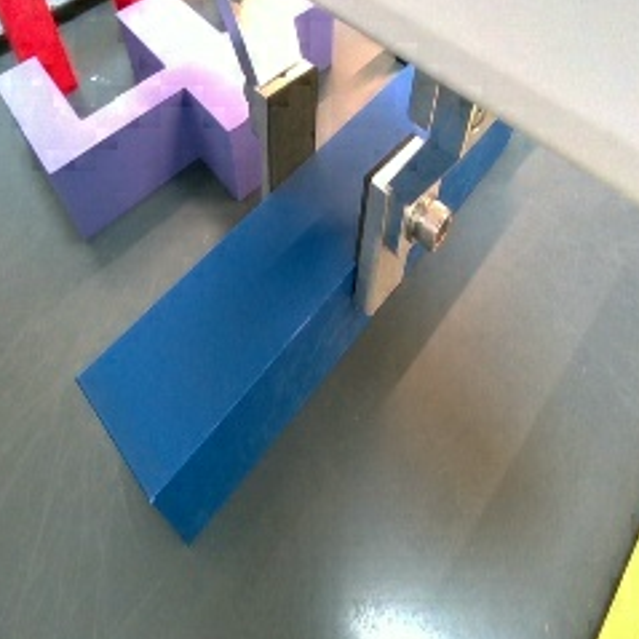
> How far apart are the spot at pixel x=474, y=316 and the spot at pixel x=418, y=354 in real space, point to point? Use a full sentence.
The spot at pixel x=474, y=316 and the spot at pixel x=418, y=354 sit about 2.8 cm from each other.
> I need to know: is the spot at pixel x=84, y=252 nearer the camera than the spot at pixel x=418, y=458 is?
no
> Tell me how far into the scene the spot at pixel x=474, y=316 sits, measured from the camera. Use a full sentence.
The scene depth at the spot at pixel x=474, y=316 is 16.8 cm.
